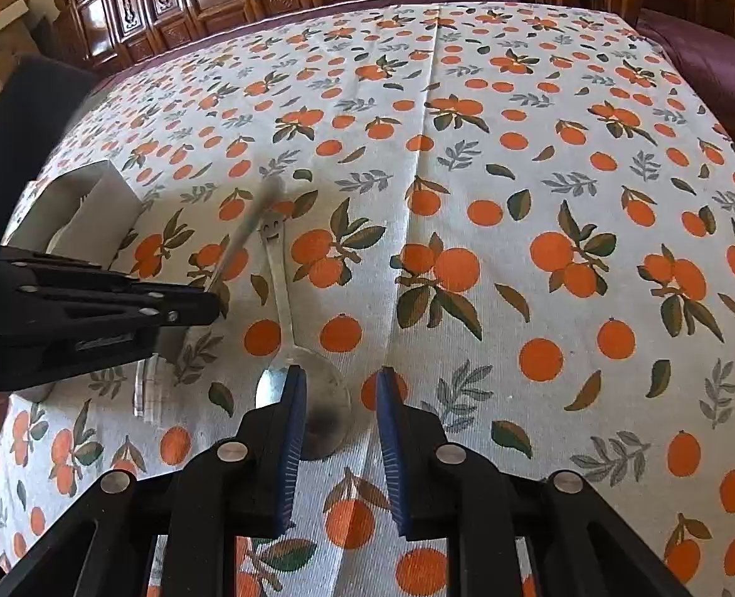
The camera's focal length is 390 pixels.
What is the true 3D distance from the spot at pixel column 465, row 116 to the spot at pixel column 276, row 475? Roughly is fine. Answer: 28 cm.
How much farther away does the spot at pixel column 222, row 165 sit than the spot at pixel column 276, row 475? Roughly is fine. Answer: 23 cm.
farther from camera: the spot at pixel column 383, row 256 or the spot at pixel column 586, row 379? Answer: The spot at pixel column 383, row 256.
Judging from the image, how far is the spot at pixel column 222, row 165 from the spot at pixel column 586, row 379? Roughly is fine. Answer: 31 cm.
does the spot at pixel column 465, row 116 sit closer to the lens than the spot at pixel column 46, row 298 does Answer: No.
